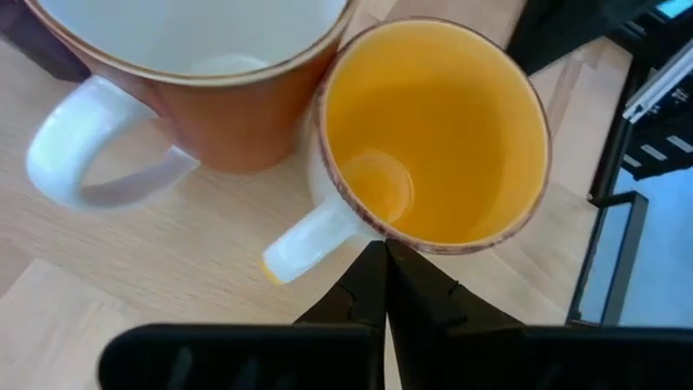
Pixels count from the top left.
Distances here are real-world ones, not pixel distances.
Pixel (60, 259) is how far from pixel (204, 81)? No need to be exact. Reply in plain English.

About 6 in, straight-line.

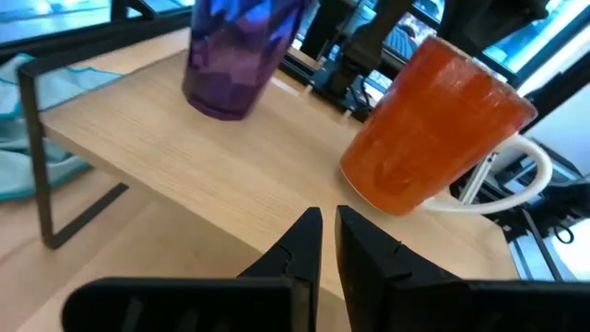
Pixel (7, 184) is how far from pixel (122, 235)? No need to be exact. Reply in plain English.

About 4 in, straight-line.

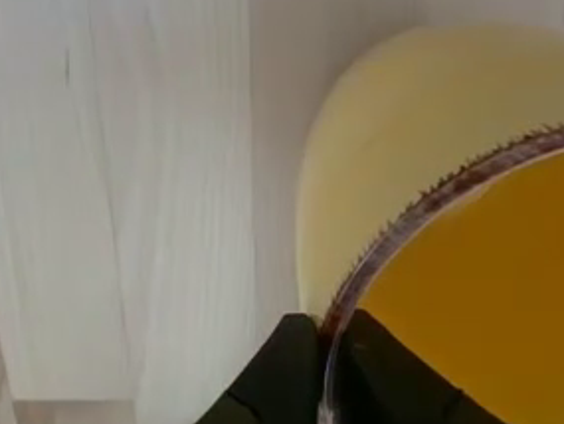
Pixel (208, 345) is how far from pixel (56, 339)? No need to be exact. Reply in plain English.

About 2 in, straight-line.

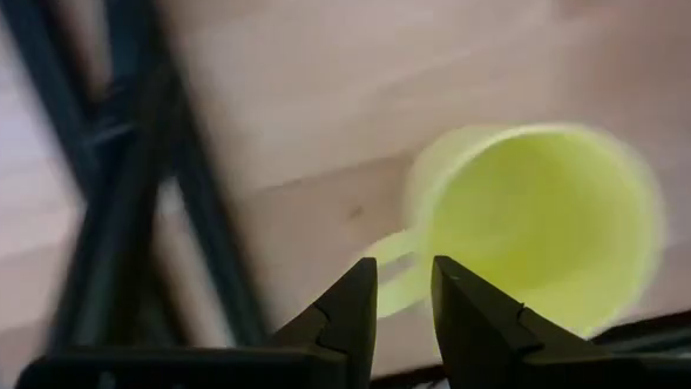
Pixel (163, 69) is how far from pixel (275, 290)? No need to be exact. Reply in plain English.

About 6 in, straight-line.

